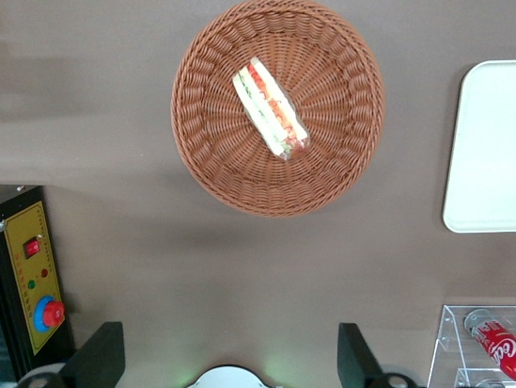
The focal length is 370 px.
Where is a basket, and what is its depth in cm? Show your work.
Location: (318, 57)
Edges: (171, 106), (383, 106)
Apparent size = 383 - 171 = 212 px
Physical size ≈ 28.9 cm
Distance from the camera = focal length × physical size / apparent size = 370 × 28.9 / 212 = 50.4 cm
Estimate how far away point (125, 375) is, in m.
0.729
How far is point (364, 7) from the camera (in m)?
0.503
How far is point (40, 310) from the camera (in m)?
0.589
